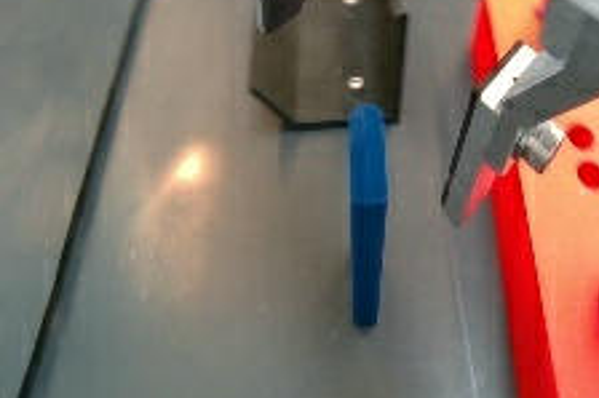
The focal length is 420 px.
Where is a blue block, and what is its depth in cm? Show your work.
Location: (367, 126)
Edge pixels: (350, 216), (385, 215)
Apparent span = sqrt((385 - 350)^2 + (216 - 215)^2) = 35 px
Actual span: about 1.4 cm
Depth = focal length * actual span / apparent span = 420 * 1.4 / 35 = 16.8 cm
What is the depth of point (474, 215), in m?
0.273
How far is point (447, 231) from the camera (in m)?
0.270
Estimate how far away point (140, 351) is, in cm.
24.4
